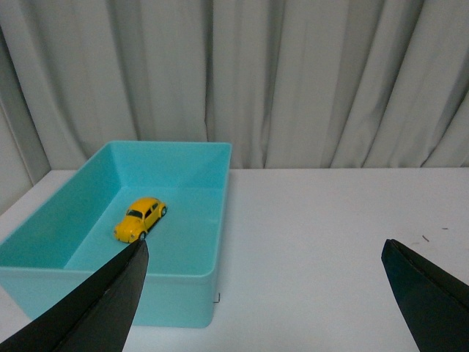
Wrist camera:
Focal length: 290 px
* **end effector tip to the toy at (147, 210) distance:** 38.7 centimetres.
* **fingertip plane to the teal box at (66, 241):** 24.7 centimetres.
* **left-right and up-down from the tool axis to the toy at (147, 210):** 14.4 centimetres to the left / 20.2 centimetres down.
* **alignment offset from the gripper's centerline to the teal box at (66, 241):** 25.5 centimetres to the left / 22.2 centimetres down.
